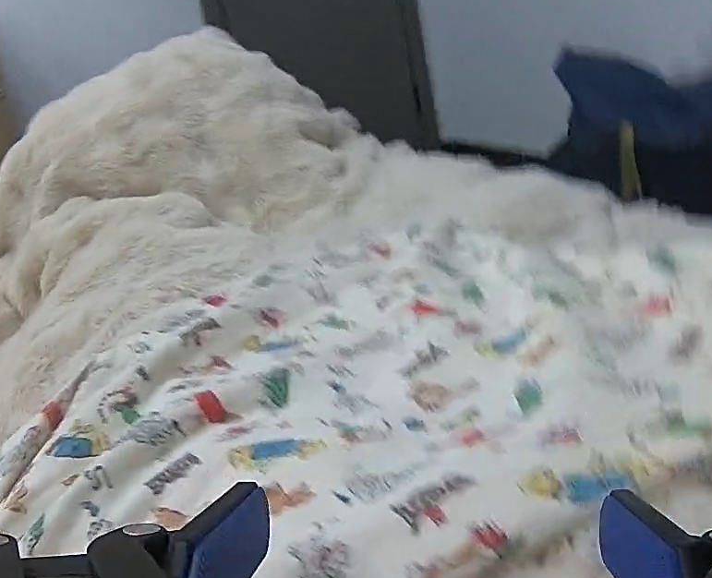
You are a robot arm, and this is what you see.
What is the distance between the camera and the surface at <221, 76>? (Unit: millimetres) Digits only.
766

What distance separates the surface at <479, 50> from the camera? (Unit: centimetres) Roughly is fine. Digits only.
227

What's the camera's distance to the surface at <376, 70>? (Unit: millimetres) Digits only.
2382

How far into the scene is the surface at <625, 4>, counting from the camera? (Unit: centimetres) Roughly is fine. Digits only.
176

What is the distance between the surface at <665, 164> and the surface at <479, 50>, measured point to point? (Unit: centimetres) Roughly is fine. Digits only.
115

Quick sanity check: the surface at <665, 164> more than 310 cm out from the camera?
no

